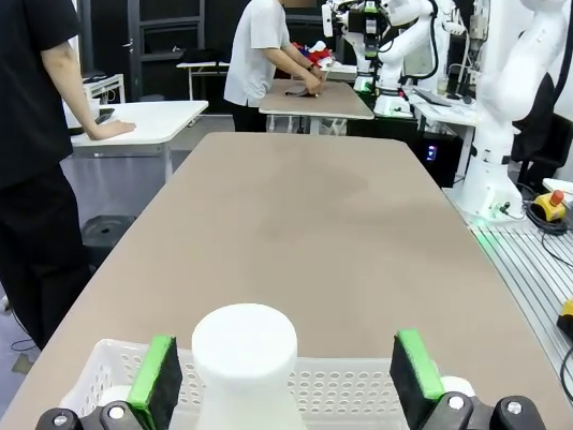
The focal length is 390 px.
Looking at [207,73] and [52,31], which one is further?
[207,73]

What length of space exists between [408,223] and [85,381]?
0.562 metres

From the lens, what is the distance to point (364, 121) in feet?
7.359

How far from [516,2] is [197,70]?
3.839m

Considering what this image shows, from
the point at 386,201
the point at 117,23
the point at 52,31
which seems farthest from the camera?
the point at 117,23

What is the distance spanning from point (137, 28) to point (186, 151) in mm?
2474

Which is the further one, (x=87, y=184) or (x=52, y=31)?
(x=87, y=184)

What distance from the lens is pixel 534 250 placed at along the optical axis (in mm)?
851

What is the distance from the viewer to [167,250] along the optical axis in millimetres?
560

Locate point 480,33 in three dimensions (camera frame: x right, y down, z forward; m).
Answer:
(2.383, -2.274, 4.032)

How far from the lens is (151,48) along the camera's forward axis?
494.9 cm

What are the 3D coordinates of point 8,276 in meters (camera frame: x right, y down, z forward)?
(-0.956, 0.197, 1.078)

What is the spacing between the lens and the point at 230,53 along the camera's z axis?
14.888 feet

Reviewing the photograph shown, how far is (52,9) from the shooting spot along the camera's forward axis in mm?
802

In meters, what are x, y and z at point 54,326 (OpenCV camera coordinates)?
(-0.822, 0.385, 1.160)

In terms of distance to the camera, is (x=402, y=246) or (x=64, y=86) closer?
(x=402, y=246)

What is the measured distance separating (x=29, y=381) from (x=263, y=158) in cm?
72.6

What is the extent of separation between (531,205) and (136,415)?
122.4cm

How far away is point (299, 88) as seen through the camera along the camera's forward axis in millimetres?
2462

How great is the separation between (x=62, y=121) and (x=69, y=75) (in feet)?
0.515

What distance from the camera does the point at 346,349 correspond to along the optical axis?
400 mm

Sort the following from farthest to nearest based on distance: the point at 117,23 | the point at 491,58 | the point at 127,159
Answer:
the point at 117,23
the point at 491,58
the point at 127,159

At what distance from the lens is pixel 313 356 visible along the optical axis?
0.391m
